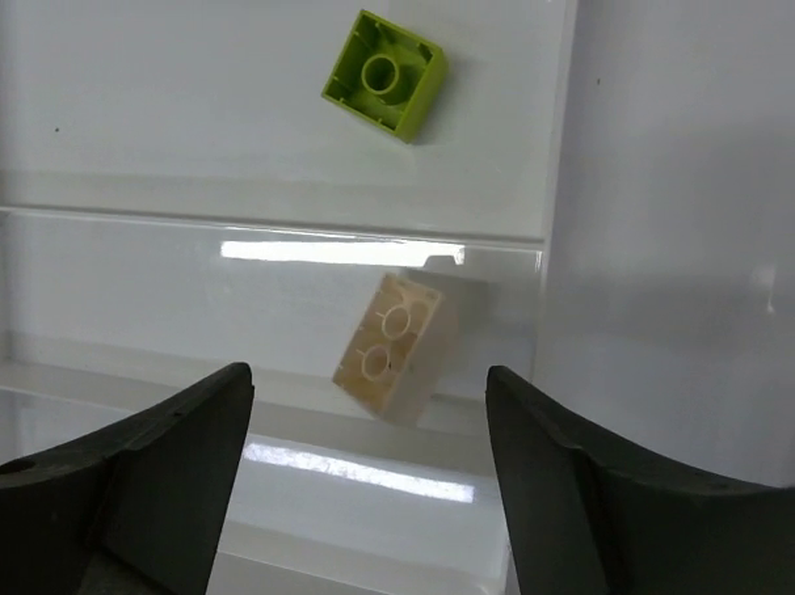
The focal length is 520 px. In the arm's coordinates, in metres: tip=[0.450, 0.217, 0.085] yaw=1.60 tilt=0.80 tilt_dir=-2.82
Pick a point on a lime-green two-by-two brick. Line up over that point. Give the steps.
Lime-green two-by-two brick: pixel (388, 72)
Where the gripper would land: (402, 351)
Offset right in the image ≈ -0.006 m
Offset up in the image ≈ 0.100 m
Image right, in the arm's axes = (cos(yaw), sin(yaw)) = (cos(1.60), sin(1.60)) = (-0.029, 1.000)
Image up, in the arm's axes = (-sin(yaw), cos(yaw)) = (-1.000, -0.029)
Move = offset right · image right + offset up · image up = -0.006 · (-0.029, 1.000) + 0.100 · (-1.000, -0.029) = (-0.100, -0.009) m
Target = tip + move = (0.450, 0.217) + (-0.100, -0.009) = (0.350, 0.208) m
Length of the move = √((-0.100)² + (-0.009)²) = 0.100 m
Lined up already (within 0.02 m)? 0.100 ≥ 0.02, so no
